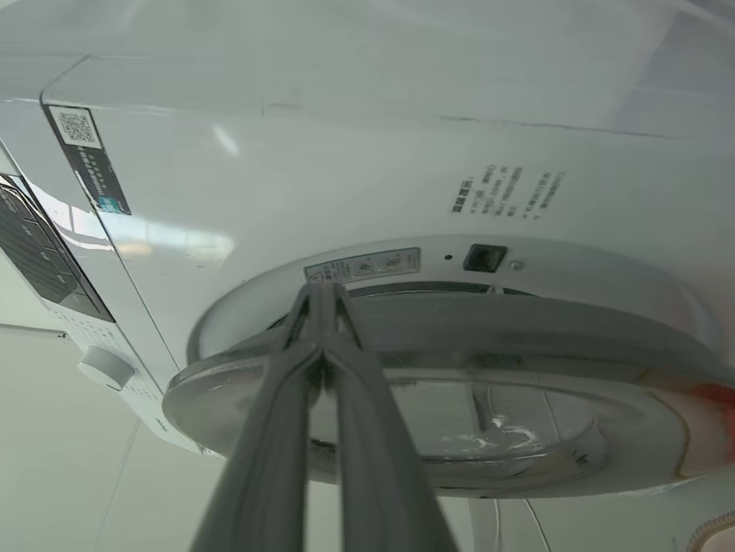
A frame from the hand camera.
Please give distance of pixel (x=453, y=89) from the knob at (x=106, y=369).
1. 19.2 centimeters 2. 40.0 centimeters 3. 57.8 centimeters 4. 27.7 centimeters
2
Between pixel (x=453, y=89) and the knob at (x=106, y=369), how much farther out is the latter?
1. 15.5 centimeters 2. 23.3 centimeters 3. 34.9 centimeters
1
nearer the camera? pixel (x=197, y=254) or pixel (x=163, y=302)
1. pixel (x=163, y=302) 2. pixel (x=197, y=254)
2
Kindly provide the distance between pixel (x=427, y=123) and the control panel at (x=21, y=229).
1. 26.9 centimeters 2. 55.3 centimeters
1
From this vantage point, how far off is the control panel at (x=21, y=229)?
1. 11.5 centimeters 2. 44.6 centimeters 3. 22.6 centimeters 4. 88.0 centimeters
3
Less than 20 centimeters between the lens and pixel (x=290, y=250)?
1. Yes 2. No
2
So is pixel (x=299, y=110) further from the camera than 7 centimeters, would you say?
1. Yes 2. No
1
